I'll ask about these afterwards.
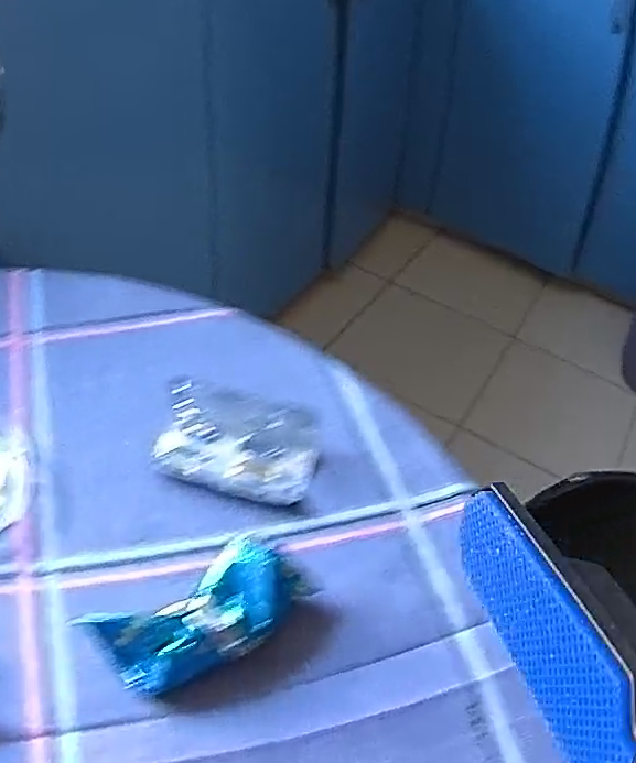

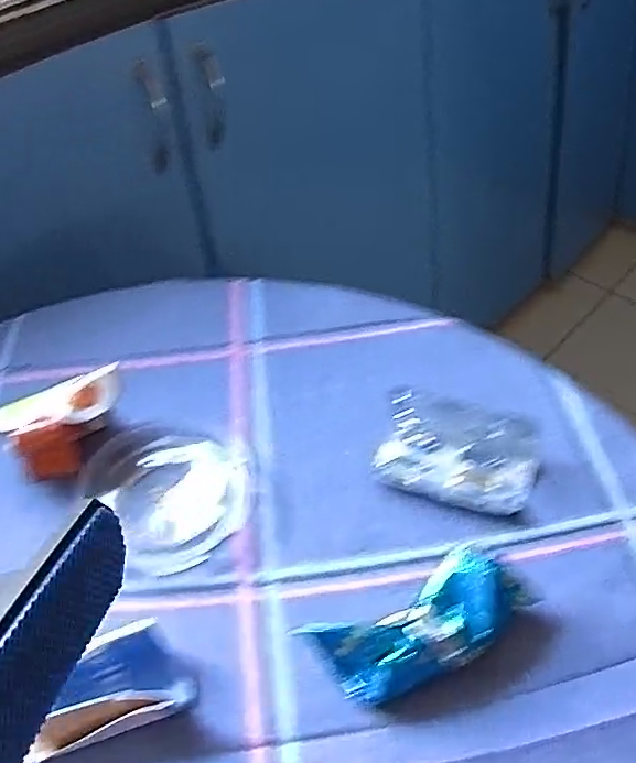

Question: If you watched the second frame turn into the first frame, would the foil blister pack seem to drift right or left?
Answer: left

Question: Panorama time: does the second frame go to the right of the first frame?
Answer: no

